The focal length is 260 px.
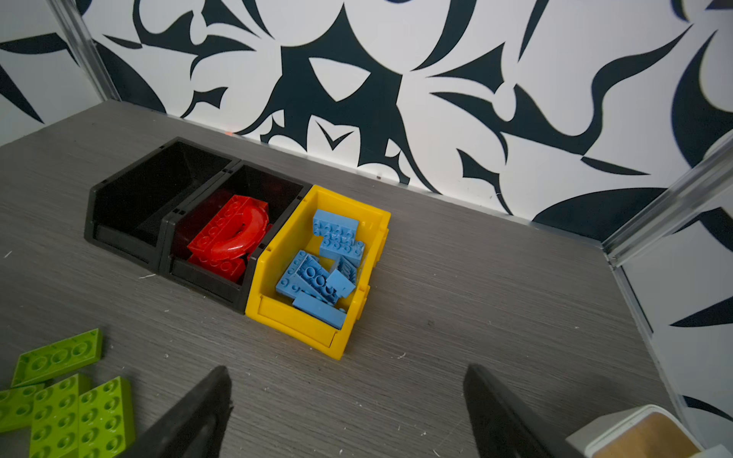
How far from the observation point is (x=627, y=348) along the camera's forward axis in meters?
0.36

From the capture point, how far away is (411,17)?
395 millimetres

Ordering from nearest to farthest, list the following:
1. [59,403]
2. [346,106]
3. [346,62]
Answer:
[59,403] < [346,62] < [346,106]

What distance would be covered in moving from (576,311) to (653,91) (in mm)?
313

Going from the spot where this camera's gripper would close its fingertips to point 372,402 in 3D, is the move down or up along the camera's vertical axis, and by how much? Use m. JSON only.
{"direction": "down", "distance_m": 0.125}

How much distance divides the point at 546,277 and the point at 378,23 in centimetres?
47.5

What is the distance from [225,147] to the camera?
551 mm

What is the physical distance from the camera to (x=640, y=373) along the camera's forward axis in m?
0.34

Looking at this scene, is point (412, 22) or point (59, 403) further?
point (412, 22)

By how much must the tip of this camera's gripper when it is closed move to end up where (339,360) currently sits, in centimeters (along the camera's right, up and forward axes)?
(-1.1, -8.0, 18.2)

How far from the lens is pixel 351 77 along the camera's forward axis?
0.47 m

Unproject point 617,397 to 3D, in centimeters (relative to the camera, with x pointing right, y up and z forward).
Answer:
(32.8, -19.1, 31.5)

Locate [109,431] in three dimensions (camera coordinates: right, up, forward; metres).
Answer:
(-0.213, -0.166, 0.226)

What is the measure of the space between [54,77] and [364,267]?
0.81 meters

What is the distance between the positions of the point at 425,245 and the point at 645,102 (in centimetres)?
36.8

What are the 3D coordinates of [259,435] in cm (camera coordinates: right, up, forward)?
(-8.9, -18.8, 25.2)

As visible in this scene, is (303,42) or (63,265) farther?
(303,42)

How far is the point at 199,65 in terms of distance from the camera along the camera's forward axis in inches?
21.62

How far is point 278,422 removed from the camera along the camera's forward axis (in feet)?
0.85

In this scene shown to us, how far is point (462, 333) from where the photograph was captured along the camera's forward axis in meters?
0.34

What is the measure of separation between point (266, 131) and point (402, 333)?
50.9 centimetres

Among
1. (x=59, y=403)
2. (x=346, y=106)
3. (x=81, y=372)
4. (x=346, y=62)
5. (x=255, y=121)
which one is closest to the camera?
(x=59, y=403)

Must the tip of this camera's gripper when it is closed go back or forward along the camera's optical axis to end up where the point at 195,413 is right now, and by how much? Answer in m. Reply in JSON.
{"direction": "back", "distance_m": 0.023}

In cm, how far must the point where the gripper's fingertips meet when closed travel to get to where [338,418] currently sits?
22.0

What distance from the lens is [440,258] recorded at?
423mm

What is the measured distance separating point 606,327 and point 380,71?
1.702ft

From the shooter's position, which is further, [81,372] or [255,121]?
[255,121]
